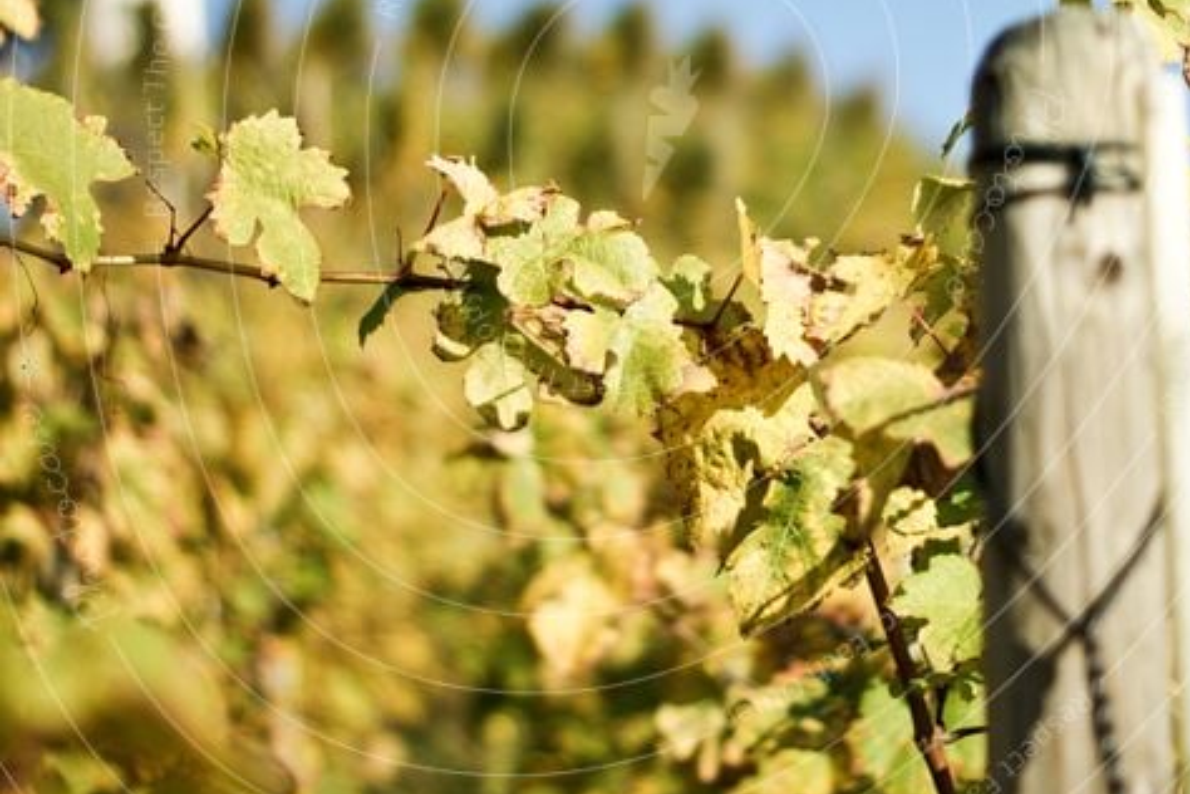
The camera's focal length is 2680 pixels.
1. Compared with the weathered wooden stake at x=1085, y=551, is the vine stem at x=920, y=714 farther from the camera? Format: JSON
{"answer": true}
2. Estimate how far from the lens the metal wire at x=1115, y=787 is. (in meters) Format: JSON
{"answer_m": 1.26}
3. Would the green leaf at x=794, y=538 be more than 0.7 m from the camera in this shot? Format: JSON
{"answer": true}
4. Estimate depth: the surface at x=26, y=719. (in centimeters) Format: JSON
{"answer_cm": 92}
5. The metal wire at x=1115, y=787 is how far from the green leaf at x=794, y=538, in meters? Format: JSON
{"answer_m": 0.27}
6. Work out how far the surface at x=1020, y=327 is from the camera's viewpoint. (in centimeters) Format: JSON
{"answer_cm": 128}
